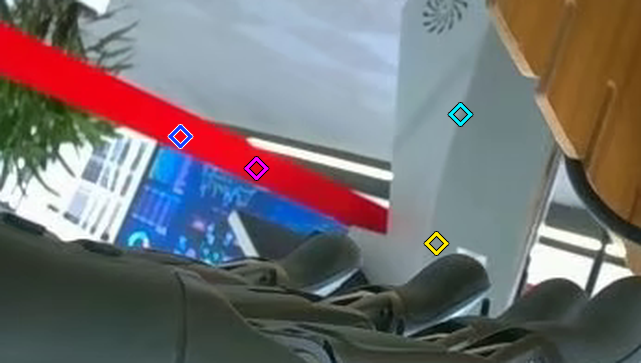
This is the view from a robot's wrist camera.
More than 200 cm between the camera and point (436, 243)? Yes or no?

No

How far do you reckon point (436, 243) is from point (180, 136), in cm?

35.4

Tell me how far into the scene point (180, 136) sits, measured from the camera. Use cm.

100.0

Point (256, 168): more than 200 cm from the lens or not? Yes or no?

No

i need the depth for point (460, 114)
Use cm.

106.7

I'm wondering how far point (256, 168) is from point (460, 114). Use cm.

28.1

